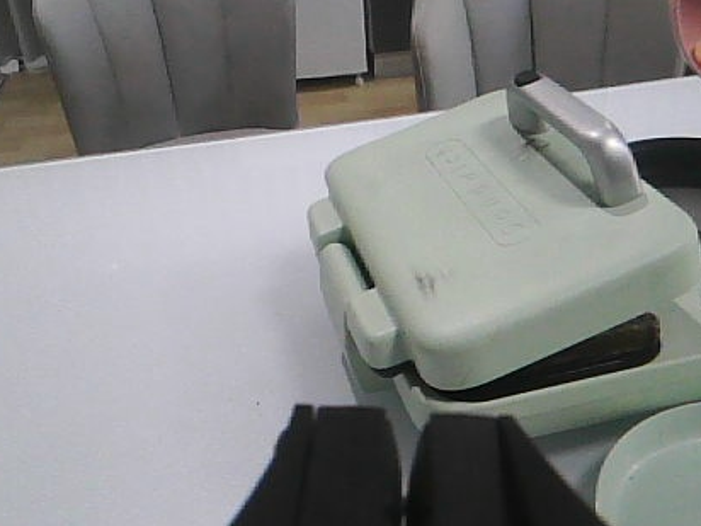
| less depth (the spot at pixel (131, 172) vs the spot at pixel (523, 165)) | spot at pixel (523, 165) |
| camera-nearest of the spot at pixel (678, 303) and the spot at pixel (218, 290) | spot at pixel (678, 303) |
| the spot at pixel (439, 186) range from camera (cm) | 52.7 |
